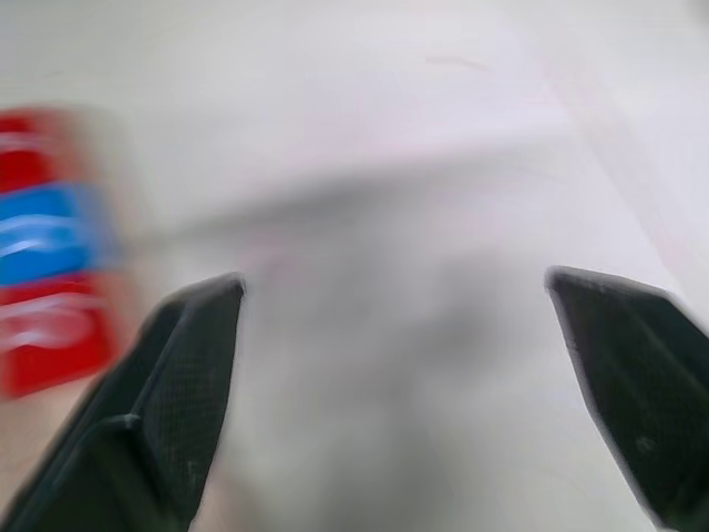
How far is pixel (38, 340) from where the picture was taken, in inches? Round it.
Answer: It's 5 in away.
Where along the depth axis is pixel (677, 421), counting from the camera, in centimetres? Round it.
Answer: 6 cm or so.
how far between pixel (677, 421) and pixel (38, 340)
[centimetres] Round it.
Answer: It's about 15 cm.
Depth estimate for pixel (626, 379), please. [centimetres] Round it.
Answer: I'd estimate 7 cm.
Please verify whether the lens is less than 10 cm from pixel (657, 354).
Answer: Yes
